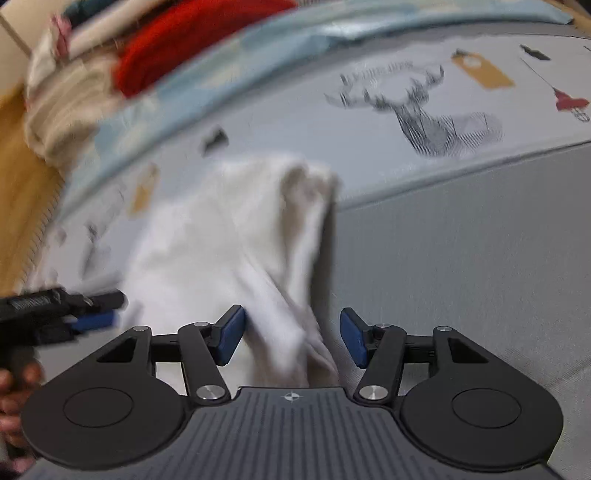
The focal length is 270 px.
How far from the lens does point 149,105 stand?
66.2 centimetres

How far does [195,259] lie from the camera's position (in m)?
0.212

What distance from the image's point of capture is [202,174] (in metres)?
0.399

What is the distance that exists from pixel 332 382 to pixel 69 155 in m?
1.212

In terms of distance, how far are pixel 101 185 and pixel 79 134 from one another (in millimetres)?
344

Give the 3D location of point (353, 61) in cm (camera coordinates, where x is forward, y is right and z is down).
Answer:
(40.8, 10.7, -33.6)

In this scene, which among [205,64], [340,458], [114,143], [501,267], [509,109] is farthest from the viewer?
[114,143]

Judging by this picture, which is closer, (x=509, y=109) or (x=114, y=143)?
(x=509, y=109)

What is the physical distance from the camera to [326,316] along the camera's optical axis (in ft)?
0.690

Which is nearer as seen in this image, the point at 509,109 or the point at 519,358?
the point at 519,358

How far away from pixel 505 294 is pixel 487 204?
0.083m

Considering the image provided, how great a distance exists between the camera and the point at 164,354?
8.3 cm

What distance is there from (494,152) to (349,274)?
0.199m

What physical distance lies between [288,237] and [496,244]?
0.170 meters

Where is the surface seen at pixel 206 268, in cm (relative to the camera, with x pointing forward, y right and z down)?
(20.1, -6.6, 1.5)

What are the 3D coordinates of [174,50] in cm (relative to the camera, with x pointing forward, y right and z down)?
(56.6, -32.6, -54.3)

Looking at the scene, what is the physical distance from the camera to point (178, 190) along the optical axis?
1.334 feet

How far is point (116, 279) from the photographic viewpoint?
1.205 feet

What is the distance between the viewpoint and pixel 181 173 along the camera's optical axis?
1.422ft

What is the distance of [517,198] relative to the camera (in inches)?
7.25

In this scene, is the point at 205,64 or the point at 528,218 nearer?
the point at 528,218

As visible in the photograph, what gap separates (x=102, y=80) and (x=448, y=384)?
1061 millimetres

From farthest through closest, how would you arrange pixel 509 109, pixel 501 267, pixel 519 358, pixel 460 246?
1. pixel 509 109
2. pixel 460 246
3. pixel 501 267
4. pixel 519 358
